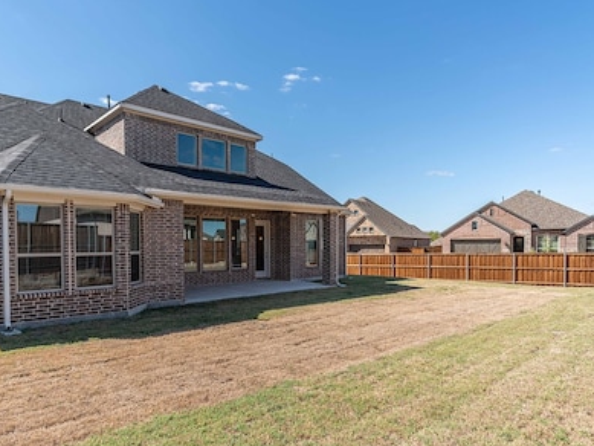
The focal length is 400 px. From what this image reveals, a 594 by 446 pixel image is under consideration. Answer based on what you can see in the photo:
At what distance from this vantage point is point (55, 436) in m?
3.23

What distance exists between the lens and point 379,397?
4.38 m

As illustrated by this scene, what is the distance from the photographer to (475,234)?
140 feet

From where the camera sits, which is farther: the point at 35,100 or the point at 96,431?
the point at 35,100

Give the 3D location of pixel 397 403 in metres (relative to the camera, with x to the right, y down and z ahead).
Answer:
(1.06, 1.94, 4.23)

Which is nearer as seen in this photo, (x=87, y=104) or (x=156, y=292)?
(x=156, y=292)

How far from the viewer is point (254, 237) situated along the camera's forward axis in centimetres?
1630

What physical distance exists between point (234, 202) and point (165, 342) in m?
6.26

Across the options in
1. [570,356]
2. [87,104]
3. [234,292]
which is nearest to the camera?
[570,356]

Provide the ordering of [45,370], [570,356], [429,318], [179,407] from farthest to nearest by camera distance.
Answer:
[429,318] → [570,356] → [45,370] → [179,407]

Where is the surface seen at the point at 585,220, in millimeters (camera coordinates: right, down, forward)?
(27496, -14, 41135)

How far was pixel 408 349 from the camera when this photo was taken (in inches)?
259

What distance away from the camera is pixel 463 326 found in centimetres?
868

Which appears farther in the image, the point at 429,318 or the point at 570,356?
the point at 429,318

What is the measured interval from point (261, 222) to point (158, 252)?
6.65 metres

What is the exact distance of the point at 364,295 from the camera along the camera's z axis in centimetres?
1350

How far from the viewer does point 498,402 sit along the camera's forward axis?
173 inches

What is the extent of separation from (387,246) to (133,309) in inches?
1373

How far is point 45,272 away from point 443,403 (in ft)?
25.2

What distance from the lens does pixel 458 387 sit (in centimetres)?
481

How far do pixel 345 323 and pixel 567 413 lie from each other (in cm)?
488

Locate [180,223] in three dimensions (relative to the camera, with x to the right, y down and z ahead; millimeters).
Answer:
(-3287, 42, 10831)

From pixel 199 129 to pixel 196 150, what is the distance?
76 centimetres
